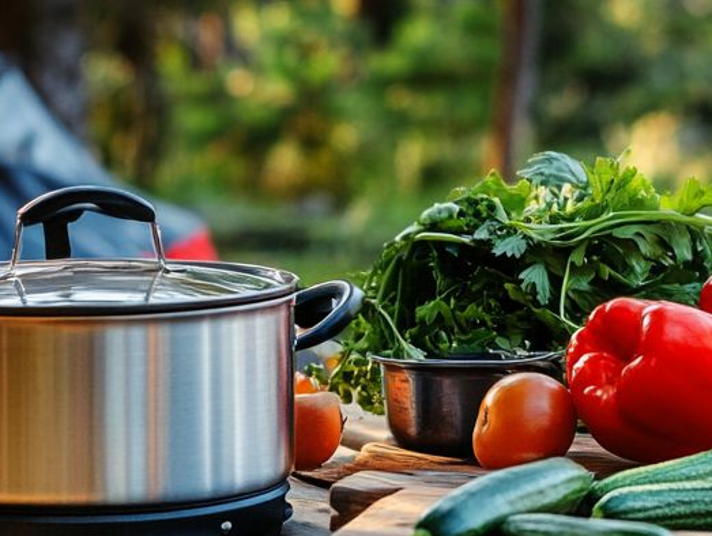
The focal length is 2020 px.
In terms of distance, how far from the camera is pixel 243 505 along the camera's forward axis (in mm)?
1928

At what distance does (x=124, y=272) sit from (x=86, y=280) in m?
0.06

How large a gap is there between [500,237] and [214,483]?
606 millimetres

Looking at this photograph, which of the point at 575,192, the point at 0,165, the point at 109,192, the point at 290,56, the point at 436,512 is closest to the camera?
the point at 436,512

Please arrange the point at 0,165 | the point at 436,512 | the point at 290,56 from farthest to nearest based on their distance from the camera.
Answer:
the point at 290,56, the point at 0,165, the point at 436,512

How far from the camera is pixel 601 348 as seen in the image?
2142mm

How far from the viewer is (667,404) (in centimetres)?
206

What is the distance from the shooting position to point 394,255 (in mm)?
2409

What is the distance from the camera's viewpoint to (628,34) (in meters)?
13.6

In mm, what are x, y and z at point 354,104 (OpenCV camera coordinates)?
(-8, -919, 11274)

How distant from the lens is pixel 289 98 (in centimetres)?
1140

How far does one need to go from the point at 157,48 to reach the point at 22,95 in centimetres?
448

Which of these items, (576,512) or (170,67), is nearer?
(576,512)

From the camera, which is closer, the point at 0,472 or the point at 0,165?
the point at 0,472

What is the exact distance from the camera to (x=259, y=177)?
12.1 m

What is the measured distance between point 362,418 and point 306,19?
864 centimetres

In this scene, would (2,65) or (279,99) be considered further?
(279,99)

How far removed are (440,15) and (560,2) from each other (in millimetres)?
1304

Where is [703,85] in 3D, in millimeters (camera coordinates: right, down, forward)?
(2394, -1261, 13774)

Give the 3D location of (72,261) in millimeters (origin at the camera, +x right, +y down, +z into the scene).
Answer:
(-289, -7, 2082)

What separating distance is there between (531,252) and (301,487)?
39cm

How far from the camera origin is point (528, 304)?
2.39 m

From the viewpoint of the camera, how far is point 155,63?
1072 centimetres
